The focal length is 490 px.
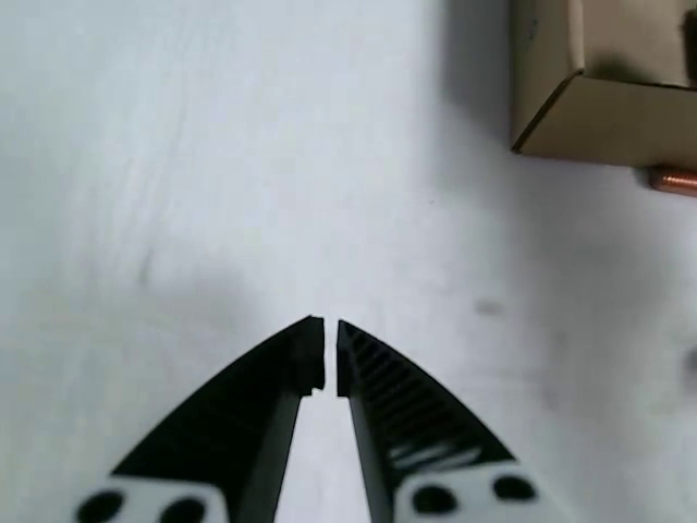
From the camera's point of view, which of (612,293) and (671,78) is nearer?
(612,293)

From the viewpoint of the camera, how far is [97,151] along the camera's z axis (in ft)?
0.62

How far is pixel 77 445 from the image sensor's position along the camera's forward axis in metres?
0.16

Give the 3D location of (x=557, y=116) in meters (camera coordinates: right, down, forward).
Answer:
(0.072, -0.050, 0.169)

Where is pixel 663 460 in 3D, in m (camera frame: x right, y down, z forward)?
(0.107, 0.067, 0.166)

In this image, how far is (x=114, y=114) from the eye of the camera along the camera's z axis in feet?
0.64

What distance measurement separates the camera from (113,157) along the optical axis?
0.624 ft

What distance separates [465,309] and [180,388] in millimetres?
103

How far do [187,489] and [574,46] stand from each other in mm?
156

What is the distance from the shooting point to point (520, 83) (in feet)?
0.64

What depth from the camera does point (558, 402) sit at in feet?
0.56

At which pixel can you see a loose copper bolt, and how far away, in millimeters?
(676, 180), 189 millimeters

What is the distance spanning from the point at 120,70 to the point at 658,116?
0.662 ft

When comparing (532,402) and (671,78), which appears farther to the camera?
(671,78)

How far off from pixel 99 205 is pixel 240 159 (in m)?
0.06

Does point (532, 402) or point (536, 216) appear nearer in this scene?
point (532, 402)

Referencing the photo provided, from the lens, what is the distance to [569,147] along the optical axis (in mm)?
188

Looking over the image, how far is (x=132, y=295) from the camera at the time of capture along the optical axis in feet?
0.57
